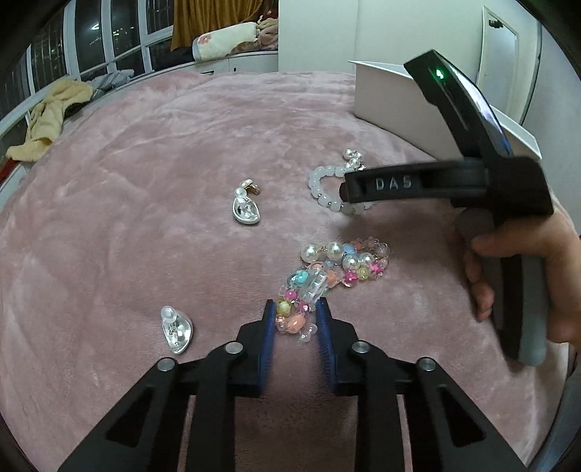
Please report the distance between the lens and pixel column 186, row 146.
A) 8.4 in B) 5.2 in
A
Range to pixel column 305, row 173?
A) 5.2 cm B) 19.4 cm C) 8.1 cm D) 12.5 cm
B
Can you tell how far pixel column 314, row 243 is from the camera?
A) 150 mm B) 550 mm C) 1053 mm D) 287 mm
A
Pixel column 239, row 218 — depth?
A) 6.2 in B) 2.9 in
A
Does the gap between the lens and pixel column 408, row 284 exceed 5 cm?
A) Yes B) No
A
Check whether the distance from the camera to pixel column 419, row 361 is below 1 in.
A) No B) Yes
A
